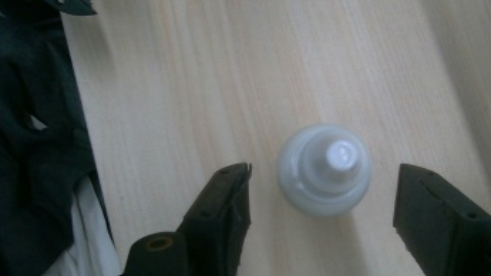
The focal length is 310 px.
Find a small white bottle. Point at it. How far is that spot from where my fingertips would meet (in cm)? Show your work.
Where the fingertips would meet: at (318, 188), depth ≈ 11.2 cm
Small white bottle: at (306, 172), depth ≈ 14.1 cm
Forward = object depth - fingertip depth = 14.1 - 11.2 = 2.9 cm
Right of the fingertips ≈ -0.3 cm
Down from the fingertips ≈ -0.5 cm
Straight-line distance = sqrt(forward^2 + right^2 + down^2) = sqrt(2.9^2 + (-0.3)^2 + (-0.5)^2) = 3.0 cm
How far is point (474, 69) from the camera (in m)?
0.15
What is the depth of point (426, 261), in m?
0.08
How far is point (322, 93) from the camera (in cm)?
15.1
